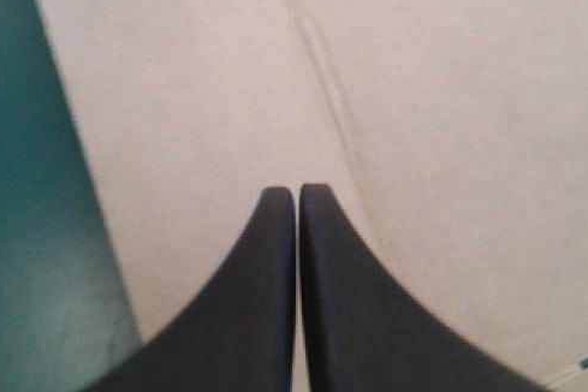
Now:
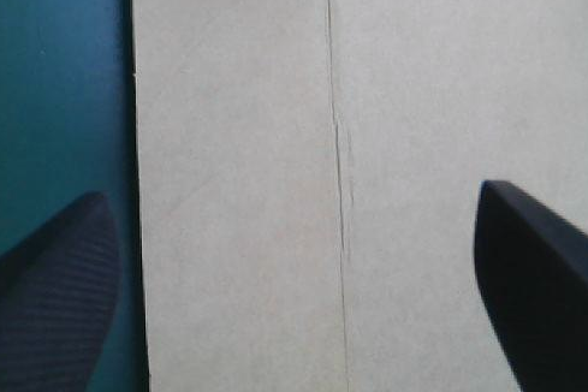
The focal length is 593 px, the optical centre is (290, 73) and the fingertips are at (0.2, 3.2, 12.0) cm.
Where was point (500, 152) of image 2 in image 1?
out of view
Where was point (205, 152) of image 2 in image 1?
[144, 83]
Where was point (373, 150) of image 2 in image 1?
[350, 32]
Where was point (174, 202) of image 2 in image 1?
[120, 138]
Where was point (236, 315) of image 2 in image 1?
[223, 234]
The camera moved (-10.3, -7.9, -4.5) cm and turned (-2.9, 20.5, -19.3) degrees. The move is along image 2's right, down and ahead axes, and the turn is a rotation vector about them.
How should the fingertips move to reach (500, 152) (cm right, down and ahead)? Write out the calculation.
Same point in image 1: out of view, so can't triangulate
Depth by eye ≈ 33.6 cm
Right of the camera = (x − centre x) × depth / focal length = (500 − 290) × 33.6 / 593 = 11.9 cm
Down from the camera = (y − centre y) × depth / focal length = (152 − 73) × 33.6 / 593 = 4.5 cm
From the fingertips = (right, down, depth) − fingertips = (11.9, 4.5, 33.6) − (0.2, 3.2, 12.0) = (11.7, 1.3, 21.6) cm
Between the fingers? no
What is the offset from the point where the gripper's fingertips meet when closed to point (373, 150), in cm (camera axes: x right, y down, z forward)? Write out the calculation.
Same point in image 1: (350, 32)
Lens distortion: small
Without the rotation = (350, 32) rotated by (2.9, -20.5, 19.3) degrees = (154, -13)
Parallax in x = 154 − 373 = -219 px
Pixels from centre = 154 − 290 = -136 px
Depth = (focal length × move right − pixels from centre × move ahead) / parallax = (593 × (-10.3) − (-136) × (-4.5)) / (-219) = (-6107.9 − 612) / (-219) = -6719.9 / (-219) = 30.7 cm
Right of the camera = (x − centre x) × depth / focal length = (373 − 290) × 30.7 / 593 = 4.3 cm
Down from the camera = (y − centre y) × depth / focal length = (150 − 73) × 30.7 / 593 = 4.0 cm
From the fingertips = (right, down, depth) − fingertips = (4.3, 4.0, 30.7) − (0.2, 3.2, 12.0) = (4.1, 0.8, 18.7) cm
Between the fingers? no
